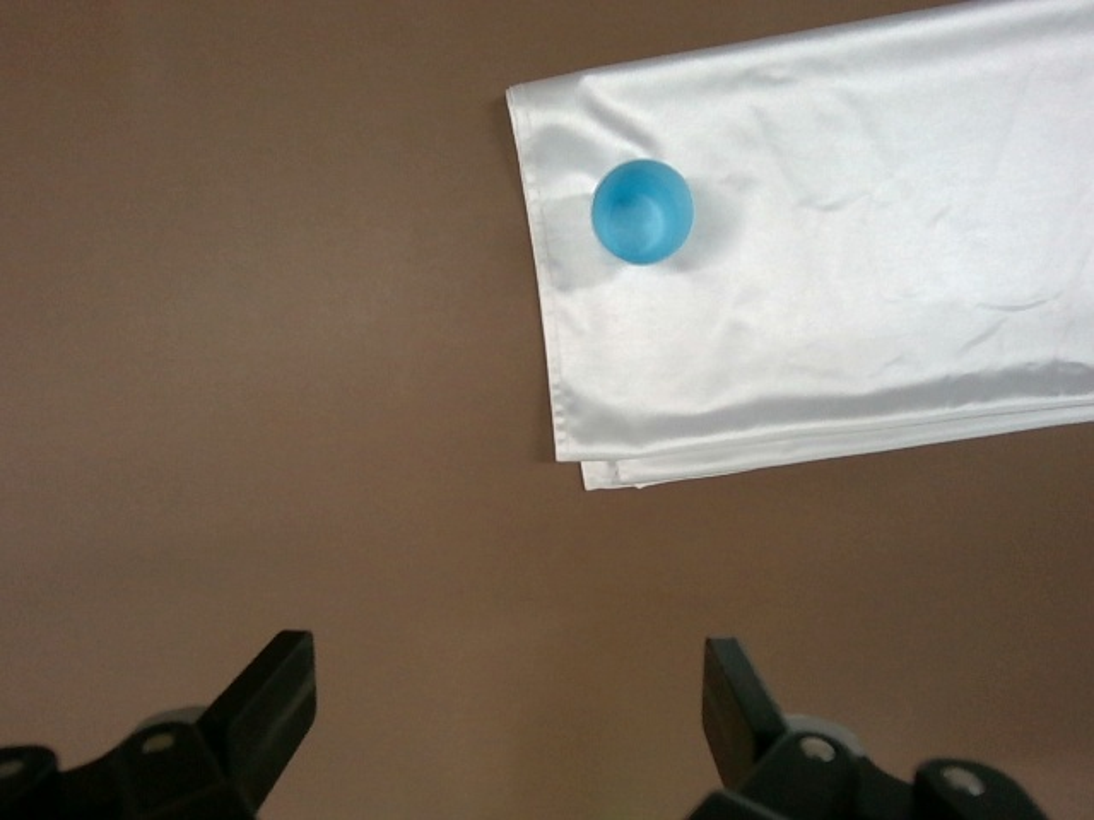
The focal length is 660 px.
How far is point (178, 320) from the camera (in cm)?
59.1
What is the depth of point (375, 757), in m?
0.65
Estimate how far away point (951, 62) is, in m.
0.53
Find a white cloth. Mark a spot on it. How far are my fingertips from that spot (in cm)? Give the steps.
Where the fingertips would meet: pixel (510, 667), depth ~ 16.4 cm
White cloth: pixel (879, 282), depth ~ 56.2 cm
Forward = object depth - fingertip depth = 56.2 - 16.4 = 39.8 cm
Right of the fingertips ~ 28.9 cm
Down from the fingertips ~ -17.7 cm
Straight-line distance = sqrt(forward**2 + right**2 + down**2) = sqrt(39.8**2 + 28.9**2 + (-17.7)**2) = 52.3 cm
